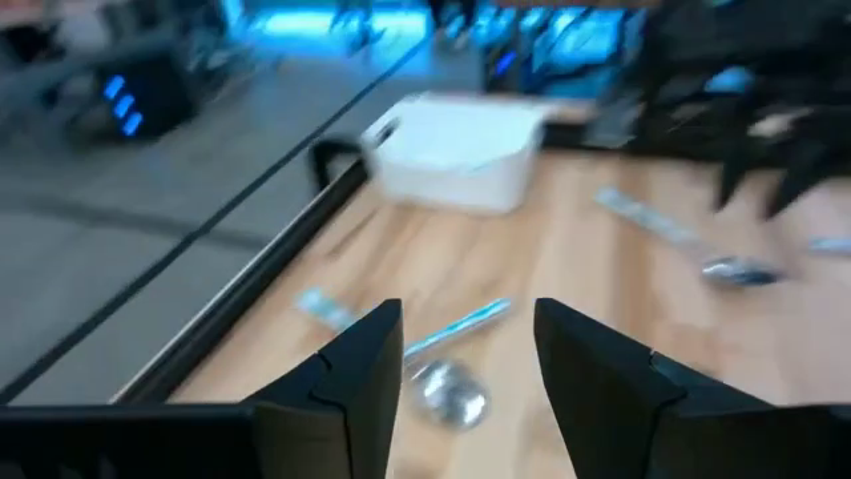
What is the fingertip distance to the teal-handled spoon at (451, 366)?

0.245 m

